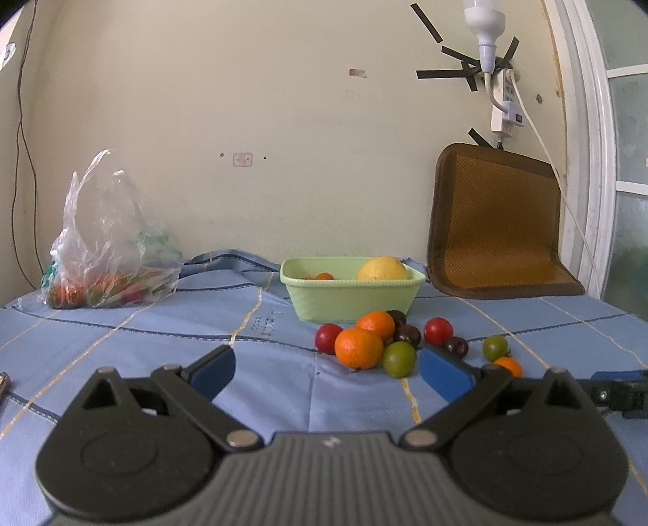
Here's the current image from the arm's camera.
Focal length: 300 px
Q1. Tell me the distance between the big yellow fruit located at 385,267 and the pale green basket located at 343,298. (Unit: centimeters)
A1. 7.5 cm

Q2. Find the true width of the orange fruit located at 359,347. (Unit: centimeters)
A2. 4.0 cm

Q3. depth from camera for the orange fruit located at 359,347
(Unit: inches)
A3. 9.2 in

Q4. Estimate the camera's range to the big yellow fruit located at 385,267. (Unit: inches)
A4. 14.4 in

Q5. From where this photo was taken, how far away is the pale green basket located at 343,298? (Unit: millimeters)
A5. 326 mm

